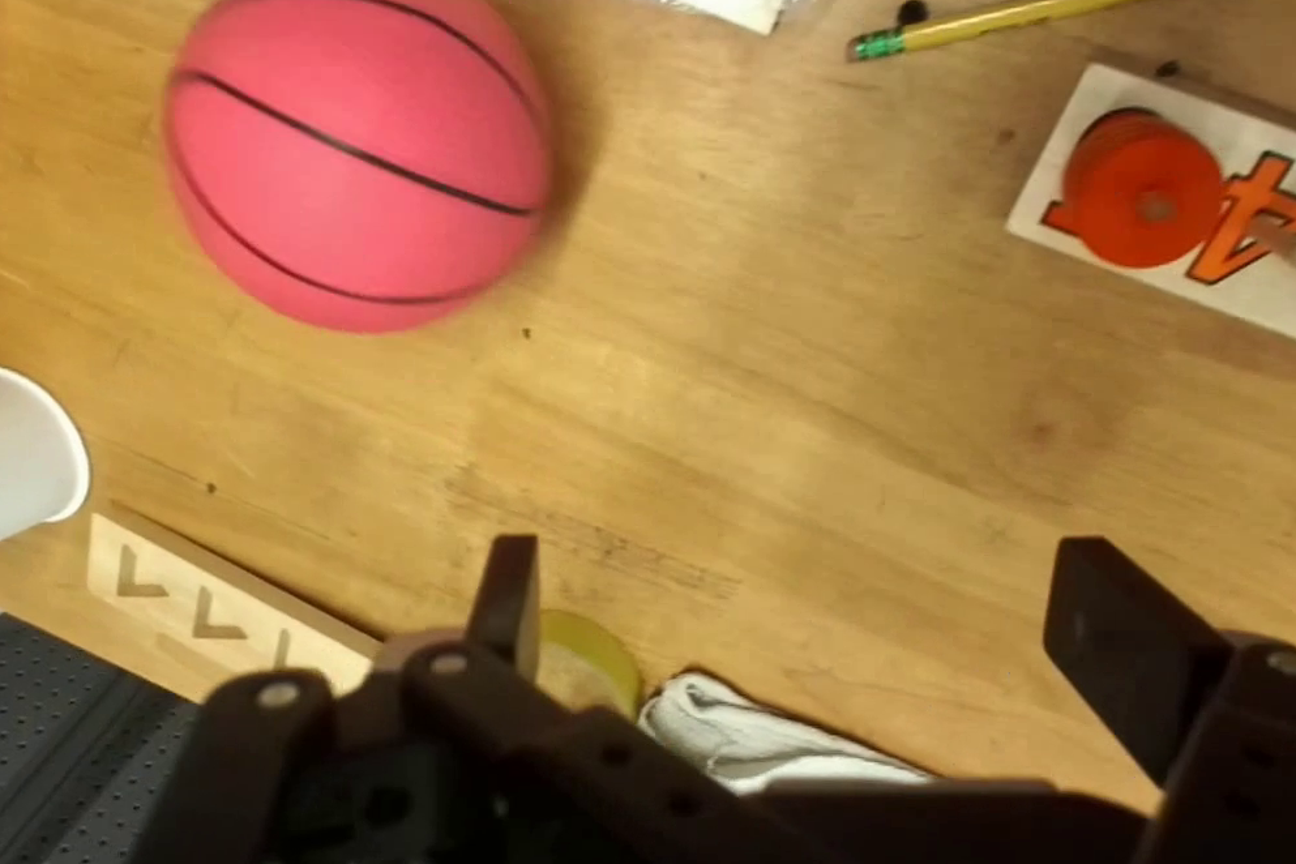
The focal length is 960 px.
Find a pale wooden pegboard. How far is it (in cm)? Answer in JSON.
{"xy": [1280, 296], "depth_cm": 29.8}
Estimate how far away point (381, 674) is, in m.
0.12
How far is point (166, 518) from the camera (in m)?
0.49
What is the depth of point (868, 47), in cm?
30.5
